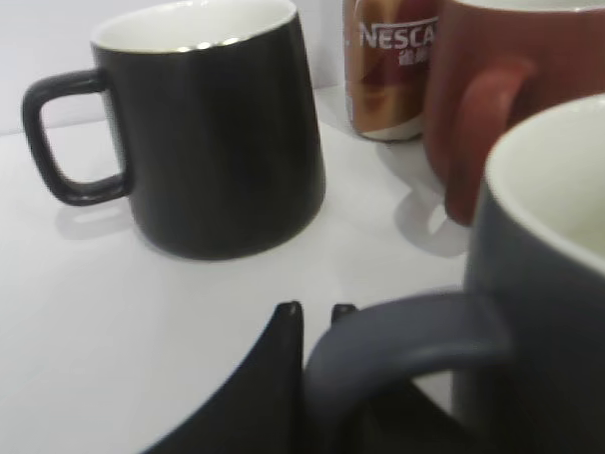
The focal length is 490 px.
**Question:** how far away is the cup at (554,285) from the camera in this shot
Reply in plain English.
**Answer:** The z-distance from the camera to the cup at (554,285) is 2.7in.

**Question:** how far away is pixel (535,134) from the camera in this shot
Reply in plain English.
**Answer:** The z-distance from the camera to pixel (535,134) is 4.0in.

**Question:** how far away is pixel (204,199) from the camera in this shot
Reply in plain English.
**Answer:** The z-distance from the camera to pixel (204,199) is 7.4in.

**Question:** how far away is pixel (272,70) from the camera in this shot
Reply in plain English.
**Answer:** The z-distance from the camera to pixel (272,70) is 6.8in.

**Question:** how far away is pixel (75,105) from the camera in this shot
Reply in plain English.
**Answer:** The z-distance from the camera to pixel (75,105) is 13.2in.

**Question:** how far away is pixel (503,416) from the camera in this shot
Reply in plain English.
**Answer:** The z-distance from the camera to pixel (503,416) is 3.3in.

